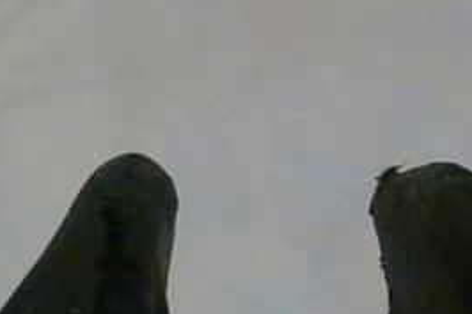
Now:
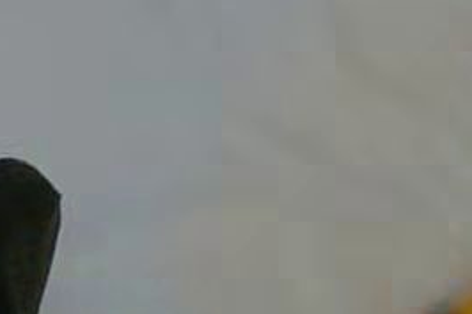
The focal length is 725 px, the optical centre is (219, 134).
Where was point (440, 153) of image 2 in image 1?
out of view
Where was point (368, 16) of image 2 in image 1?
out of view
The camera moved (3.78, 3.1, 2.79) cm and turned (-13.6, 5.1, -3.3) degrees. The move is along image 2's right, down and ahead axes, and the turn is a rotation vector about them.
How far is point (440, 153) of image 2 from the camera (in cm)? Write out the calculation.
Match in image 1: out of view, so can't triangulate
Depth by eye ≈ 23.0 cm
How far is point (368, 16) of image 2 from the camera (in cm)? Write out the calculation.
Match in image 1: out of view, so can't triangulate
Depth by eye ≈ 26.1 cm
